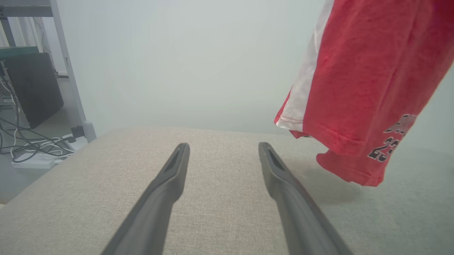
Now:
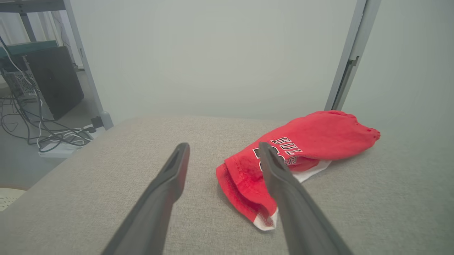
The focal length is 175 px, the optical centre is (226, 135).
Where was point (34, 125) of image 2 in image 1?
[8, 134]
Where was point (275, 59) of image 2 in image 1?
[258, 76]
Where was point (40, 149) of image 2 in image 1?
[14, 159]
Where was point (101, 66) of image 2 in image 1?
[86, 76]
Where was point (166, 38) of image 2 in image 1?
[154, 52]
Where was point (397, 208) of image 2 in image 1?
[363, 211]
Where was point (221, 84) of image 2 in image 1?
[207, 97]
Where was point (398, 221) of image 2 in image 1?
[364, 223]
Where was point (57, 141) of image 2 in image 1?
[33, 151]
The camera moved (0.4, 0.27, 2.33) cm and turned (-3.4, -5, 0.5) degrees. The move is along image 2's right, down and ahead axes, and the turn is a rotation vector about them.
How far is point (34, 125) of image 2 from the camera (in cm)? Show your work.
Match in image 1: (8, 134)
Lens distortion: too large to triangulate
Estimated depth ≈ 110.6 cm
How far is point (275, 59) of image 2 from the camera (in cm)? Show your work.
Match in image 1: (258, 76)
Lens distortion: small
Corrected for the turn = (258, 76) rotated by (3.4, 5, -0.5) degrees = (274, 62)
Disparity in y = 62 - 59 = 3 px, too small to triangulate
Estimated depth ≈ 61.5 cm
